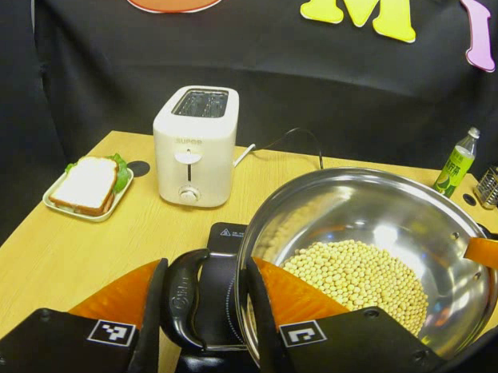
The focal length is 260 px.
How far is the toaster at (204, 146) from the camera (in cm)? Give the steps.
Physical size ~ 11.2 cm
Edges: (154, 141), (234, 149)
Size in pixels = sqrt((234 - 154)**2 + (149 - 141)**2) = 80 px
Depth = focal length * physical size / size in pixels = 260 * 11.2 / 80 = 36.4 cm
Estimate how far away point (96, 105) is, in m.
0.628
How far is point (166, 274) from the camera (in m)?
0.119
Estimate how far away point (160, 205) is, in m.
0.401
